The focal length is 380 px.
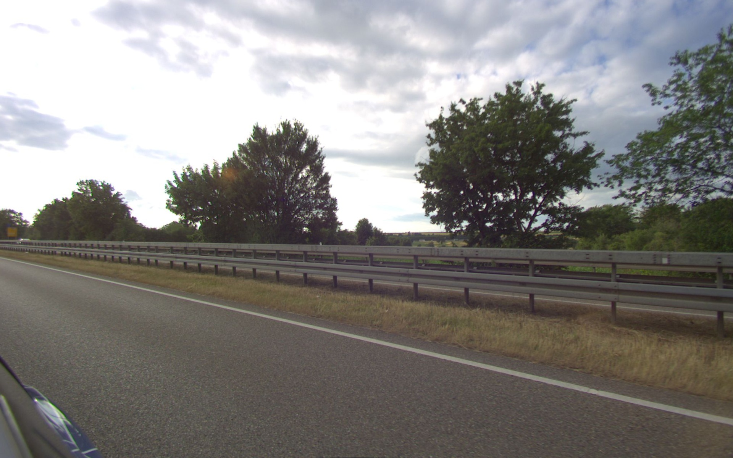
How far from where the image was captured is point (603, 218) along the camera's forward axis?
2030 cm

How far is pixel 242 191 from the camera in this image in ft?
105

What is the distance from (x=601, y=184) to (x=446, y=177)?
7997 millimetres

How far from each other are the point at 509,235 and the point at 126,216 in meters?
62.2

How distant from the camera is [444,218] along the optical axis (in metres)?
23.1

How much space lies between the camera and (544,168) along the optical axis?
18964 millimetres

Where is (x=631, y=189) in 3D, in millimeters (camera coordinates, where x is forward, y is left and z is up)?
(17412, -12386, 1704)

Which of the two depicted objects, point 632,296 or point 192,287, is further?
point 192,287

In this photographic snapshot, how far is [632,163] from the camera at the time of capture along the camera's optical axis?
1572 cm

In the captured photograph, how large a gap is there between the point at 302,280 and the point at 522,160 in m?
15.0

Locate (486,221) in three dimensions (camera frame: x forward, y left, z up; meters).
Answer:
(22.07, -7.25, 0.38)

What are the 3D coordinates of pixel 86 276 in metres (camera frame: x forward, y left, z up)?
(13.85, 9.98, -1.74)

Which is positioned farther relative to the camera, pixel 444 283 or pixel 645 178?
pixel 645 178

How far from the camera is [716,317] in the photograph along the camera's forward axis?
6494mm

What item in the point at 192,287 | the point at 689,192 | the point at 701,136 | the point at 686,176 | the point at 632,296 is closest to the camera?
the point at 632,296

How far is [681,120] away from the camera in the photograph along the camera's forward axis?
47.7 ft

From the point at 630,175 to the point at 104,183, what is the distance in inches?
2834

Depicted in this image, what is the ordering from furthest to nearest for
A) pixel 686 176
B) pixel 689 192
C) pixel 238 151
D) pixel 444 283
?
pixel 238 151 → pixel 689 192 → pixel 686 176 → pixel 444 283

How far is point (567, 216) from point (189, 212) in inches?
1246

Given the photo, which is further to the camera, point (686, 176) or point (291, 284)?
point (686, 176)

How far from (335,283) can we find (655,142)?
49.9ft

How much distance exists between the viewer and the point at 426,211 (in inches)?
956

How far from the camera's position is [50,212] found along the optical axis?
254 ft
